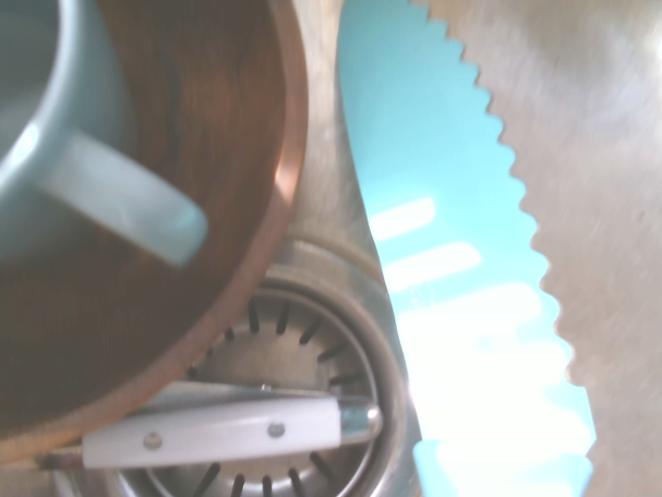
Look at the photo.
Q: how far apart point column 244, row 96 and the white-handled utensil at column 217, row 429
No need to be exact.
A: roughly 96 mm
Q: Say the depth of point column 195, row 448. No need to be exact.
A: roughly 190 mm
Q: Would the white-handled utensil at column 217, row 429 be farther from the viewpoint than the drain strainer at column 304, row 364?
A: no
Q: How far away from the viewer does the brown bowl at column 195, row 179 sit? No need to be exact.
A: roughly 198 mm
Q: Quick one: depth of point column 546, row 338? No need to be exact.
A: roughly 208 mm
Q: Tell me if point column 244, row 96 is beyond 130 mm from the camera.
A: yes
